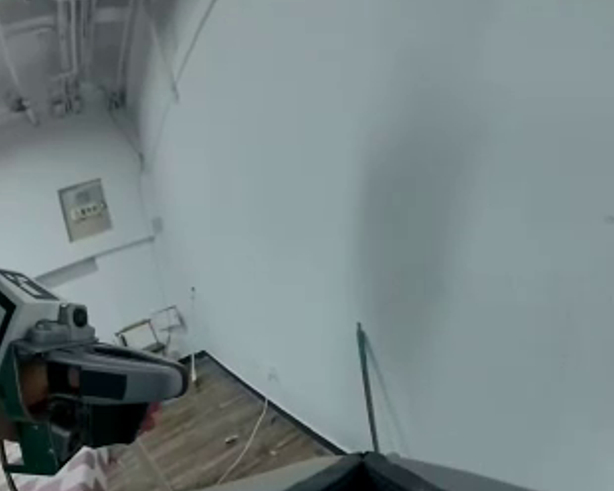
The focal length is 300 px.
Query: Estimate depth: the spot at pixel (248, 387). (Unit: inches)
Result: approximately 80.8 in
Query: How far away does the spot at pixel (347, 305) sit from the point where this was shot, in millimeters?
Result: approximately 854 mm
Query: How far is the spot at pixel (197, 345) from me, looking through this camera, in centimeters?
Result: approximately 310.7 cm
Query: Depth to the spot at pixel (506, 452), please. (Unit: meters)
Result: approximately 0.481 m
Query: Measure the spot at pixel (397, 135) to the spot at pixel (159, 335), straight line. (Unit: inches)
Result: approximately 124.3 in
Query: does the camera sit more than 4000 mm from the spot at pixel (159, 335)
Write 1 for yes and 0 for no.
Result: 0
